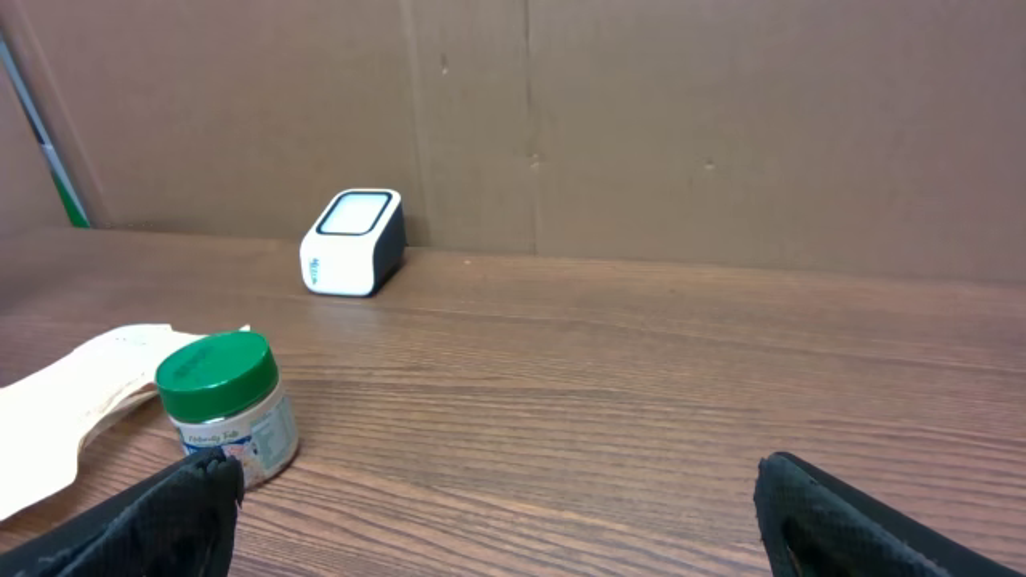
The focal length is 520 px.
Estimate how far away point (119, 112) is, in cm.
77.9
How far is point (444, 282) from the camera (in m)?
0.593
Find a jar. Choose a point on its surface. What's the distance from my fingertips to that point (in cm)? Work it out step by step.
Where the fingertips would meet: pixel (507, 477), depth ≈ 9.5 cm
Jar: pixel (222, 391), depth ≈ 29.9 cm
Forward = object depth - fingertip depth = 29.9 - 9.5 = 20.4 cm
Right of the fingertips ≈ -16.6 cm
Down from the fingertips ≈ 2.6 cm
Straight-line distance = √(forward² + right² + down²) = √(20.4² + (-16.6)² + 2.6²) = 26.4 cm
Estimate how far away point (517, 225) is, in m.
0.650
